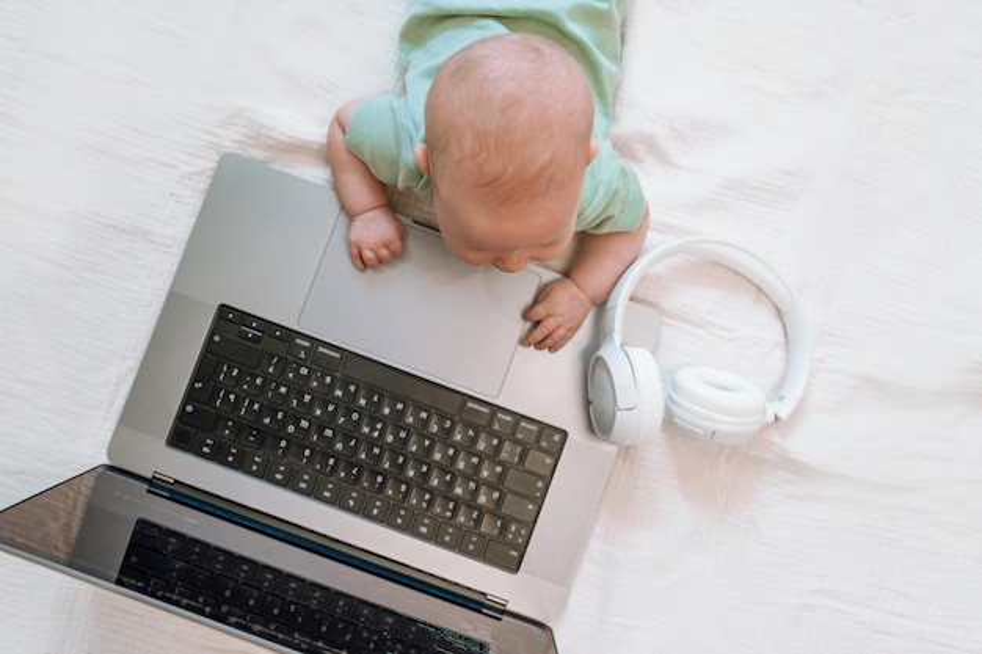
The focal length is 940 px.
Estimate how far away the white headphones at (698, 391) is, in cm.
78.1
